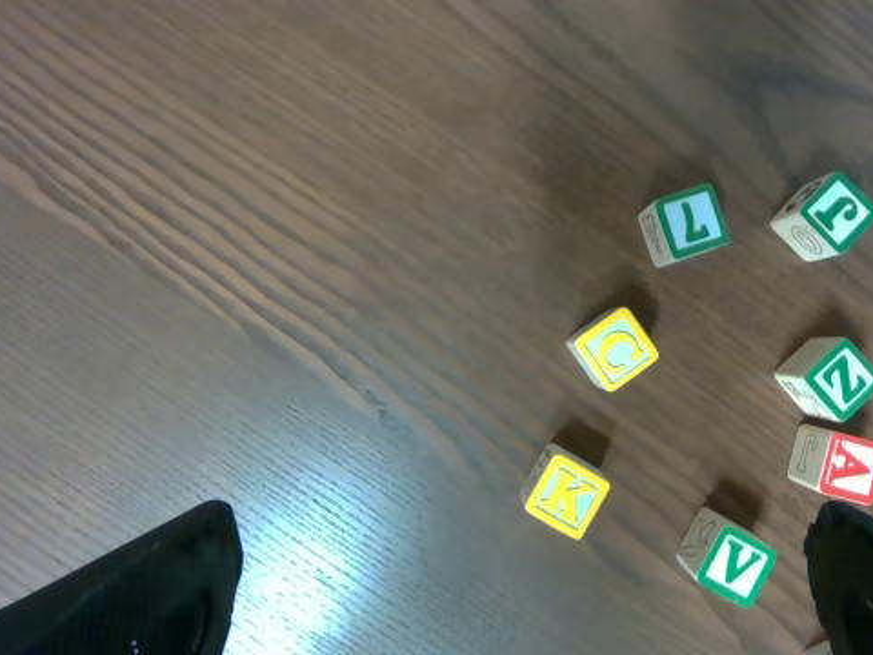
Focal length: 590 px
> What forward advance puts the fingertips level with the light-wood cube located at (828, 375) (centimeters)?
17.2
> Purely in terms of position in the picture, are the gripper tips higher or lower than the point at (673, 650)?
higher
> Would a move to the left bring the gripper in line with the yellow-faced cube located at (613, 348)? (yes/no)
no
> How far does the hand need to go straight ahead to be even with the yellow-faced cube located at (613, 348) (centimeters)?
17.2
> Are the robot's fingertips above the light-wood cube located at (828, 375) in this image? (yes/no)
no
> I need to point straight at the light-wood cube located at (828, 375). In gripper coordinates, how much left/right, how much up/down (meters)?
right: 0.148, down: 0.072
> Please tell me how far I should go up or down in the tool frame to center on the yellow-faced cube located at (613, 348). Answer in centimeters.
down: 5.7
